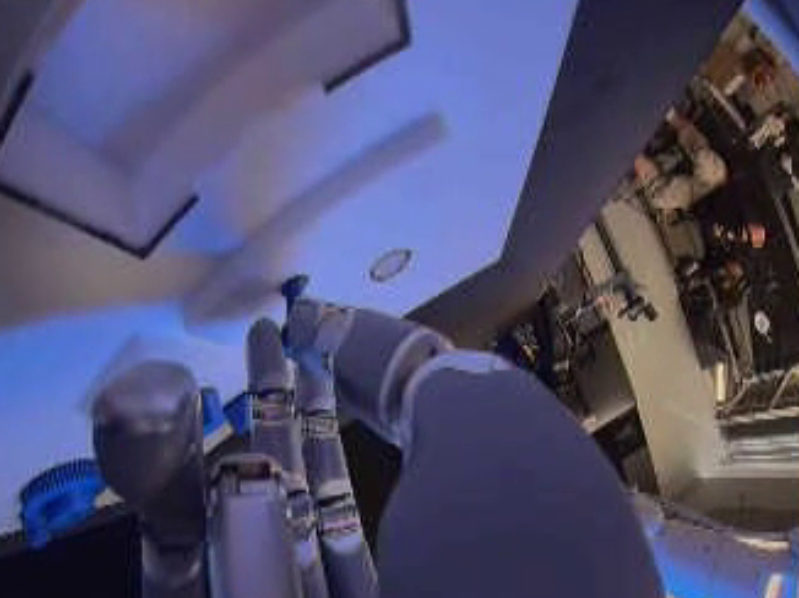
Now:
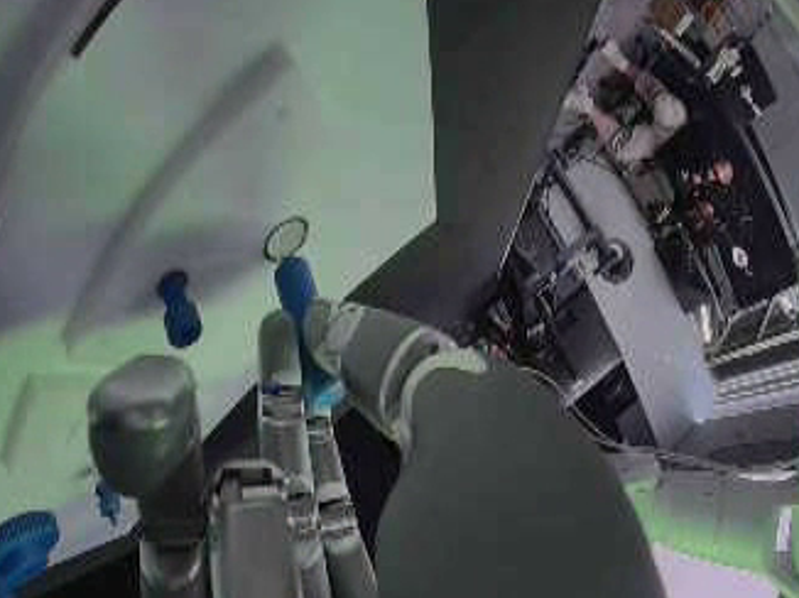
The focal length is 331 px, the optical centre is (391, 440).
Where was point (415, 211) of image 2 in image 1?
[486, 250]
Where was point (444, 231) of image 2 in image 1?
[503, 268]
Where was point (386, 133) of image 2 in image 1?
[487, 190]
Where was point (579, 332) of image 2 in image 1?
[597, 369]
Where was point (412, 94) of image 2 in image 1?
[516, 163]
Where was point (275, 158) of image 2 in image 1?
[405, 198]
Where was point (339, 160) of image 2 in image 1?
[447, 206]
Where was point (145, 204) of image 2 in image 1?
[296, 213]
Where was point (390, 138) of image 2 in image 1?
[489, 194]
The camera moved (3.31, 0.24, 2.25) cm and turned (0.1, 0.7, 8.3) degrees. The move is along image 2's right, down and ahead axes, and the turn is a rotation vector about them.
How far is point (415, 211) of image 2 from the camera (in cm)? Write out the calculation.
In image 1: (486, 250)
Lens distortion: too large to triangulate
Estimated depth ~ 19.4 cm
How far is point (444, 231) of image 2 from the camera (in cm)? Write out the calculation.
In image 1: (503, 268)
Lens distortion: too large to triangulate
Estimated depth ~ 25.1 cm
